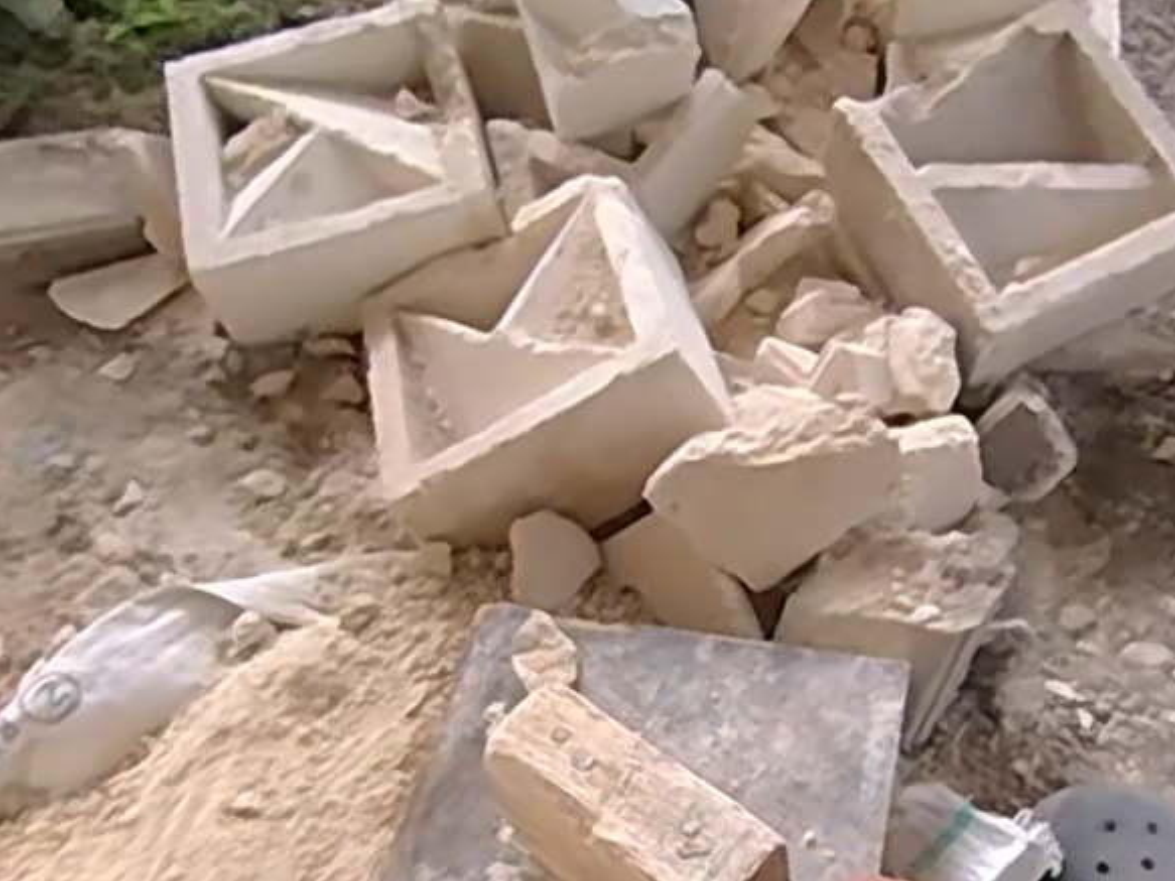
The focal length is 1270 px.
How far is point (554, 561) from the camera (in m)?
0.745
